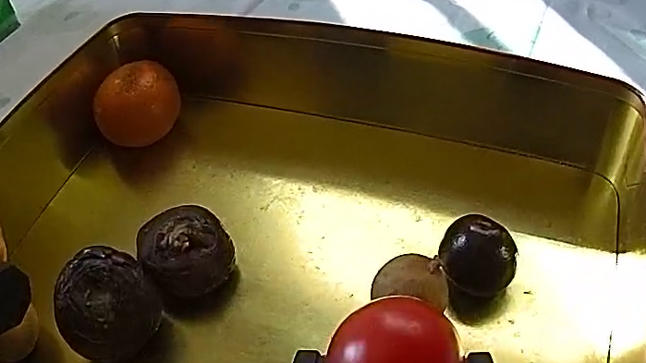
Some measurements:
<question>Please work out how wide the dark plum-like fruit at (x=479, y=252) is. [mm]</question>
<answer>About 26 millimeters across.</answer>
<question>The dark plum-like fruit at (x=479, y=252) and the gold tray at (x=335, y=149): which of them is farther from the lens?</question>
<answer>The gold tray is deeper.</answer>
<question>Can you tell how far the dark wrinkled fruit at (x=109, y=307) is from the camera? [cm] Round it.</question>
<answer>Close to 16 centimeters.</answer>
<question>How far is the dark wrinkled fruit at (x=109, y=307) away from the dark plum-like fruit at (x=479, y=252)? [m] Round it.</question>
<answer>Somewhere around 0.12 meters.</answer>
